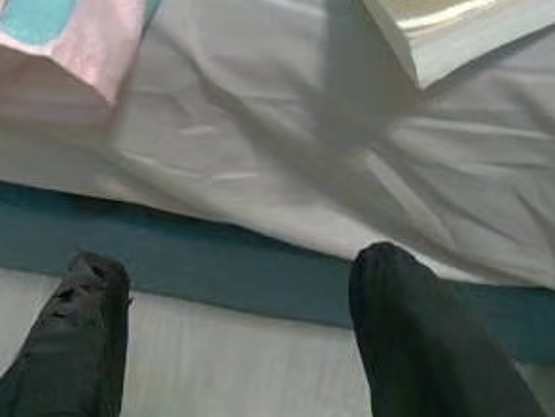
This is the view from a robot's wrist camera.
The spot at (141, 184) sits 0.400 m from the camera.
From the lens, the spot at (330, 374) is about 0.642 m away.
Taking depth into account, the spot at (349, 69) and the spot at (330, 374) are 0.402 m apart.
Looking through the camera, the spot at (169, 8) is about 0.276 m away.
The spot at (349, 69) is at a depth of 0.284 m.
